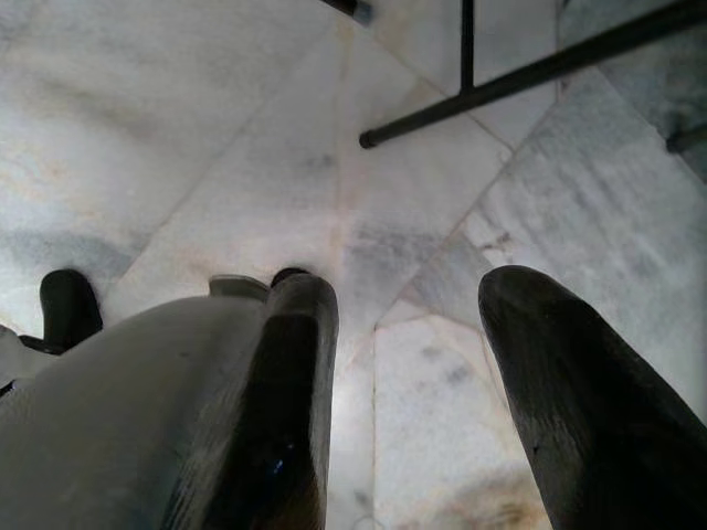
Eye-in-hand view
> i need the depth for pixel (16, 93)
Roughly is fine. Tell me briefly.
Pixel (16, 93) lies at roughly 61 centimeters from the camera.
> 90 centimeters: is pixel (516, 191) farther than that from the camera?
No.
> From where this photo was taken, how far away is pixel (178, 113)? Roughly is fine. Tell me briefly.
The camera sees pixel (178, 113) at a depth of 61 centimeters.
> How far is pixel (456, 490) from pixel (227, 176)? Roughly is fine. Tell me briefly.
Going straight from pixel (456, 490) to pixel (227, 176) covers 56 centimeters.
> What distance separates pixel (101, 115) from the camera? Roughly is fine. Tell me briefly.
Pixel (101, 115) lies at roughly 61 centimeters from the camera.
